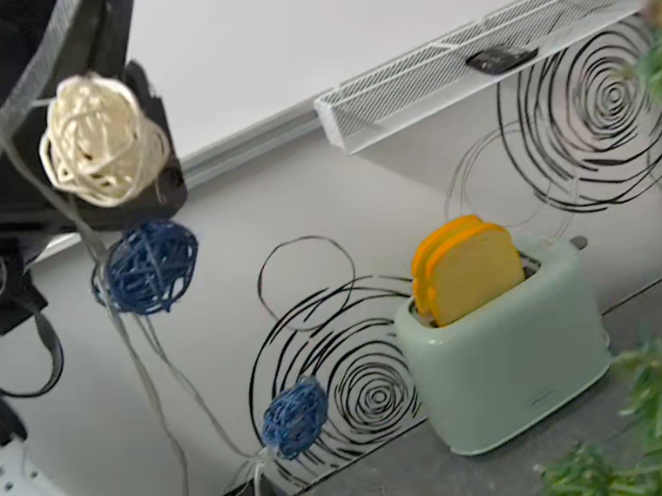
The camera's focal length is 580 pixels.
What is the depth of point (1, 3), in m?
0.165
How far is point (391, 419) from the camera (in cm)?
83.4
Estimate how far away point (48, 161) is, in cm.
15.5
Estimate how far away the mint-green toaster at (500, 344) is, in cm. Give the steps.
True size ≈ 22.1 cm
Edge pixels: (418, 394), (592, 290)
Size in the image = sqrt((592 - 418)^2 + (394 - 290)^2) = 203 px
Depth = focal length * true size / size in the image = 580 * 22.1 / 203 = 63.1 cm
